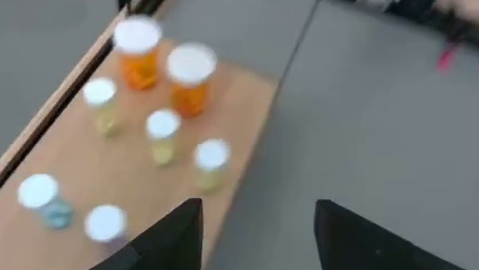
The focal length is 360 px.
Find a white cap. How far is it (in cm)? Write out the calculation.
Pixel: (137, 31)
Endpoints: (114, 34), (160, 34)
Size in pixels = 160 - 114 = 46 px
Real size ≈ 4.3 cm
Distance = focal length × real size / size in pixels = 360 × 4.3 / 46 = 33.7 cm
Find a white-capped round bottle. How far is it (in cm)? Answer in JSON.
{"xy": [39, 190], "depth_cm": 27.0}
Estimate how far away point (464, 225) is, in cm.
40.8
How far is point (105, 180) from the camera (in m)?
0.329
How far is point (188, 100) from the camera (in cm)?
35.2
